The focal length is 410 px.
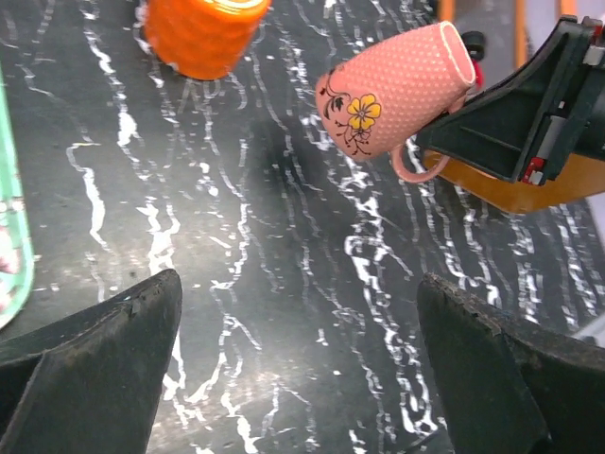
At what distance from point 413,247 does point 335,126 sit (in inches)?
7.90

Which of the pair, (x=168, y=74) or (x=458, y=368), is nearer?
(x=458, y=368)

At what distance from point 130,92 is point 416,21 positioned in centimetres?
41.4

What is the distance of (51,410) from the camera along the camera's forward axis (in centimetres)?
7.2

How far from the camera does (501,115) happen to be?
0.276 m

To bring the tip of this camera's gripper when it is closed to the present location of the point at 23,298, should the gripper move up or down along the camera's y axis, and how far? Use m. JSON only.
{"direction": "down", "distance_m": 0.025}

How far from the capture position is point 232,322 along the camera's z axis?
334 mm

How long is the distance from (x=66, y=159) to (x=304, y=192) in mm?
204

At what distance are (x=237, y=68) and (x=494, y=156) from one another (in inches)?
9.73

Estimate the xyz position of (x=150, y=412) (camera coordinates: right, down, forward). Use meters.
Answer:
(-0.044, 0.054, 0.118)

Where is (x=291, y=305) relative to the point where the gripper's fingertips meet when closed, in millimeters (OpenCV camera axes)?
(-8, 51, 216)

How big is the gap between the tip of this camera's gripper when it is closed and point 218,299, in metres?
0.199

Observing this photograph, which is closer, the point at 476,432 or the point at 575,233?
the point at 476,432

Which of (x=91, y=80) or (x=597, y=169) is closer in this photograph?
(x=91, y=80)

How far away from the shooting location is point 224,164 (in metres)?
0.364

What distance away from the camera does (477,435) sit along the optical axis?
95 mm

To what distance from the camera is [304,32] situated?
1.479 feet

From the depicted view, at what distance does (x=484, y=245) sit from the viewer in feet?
1.725

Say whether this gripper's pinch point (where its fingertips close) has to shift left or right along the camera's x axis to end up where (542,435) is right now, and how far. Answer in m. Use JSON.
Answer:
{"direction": "right", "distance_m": 0.043}

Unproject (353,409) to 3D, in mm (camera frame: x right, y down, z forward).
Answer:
(47, 167, 372)

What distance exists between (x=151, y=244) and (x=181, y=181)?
5.9 centimetres

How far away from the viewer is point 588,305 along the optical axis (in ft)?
2.045

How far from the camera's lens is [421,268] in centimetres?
45.7

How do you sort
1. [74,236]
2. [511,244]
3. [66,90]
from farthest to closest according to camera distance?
[511,244], [66,90], [74,236]

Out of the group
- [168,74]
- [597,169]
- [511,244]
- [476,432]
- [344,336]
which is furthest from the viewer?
[511,244]

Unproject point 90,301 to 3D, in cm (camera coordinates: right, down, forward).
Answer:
(-14.9, 5.2, 28.6)

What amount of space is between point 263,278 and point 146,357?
24.4 centimetres
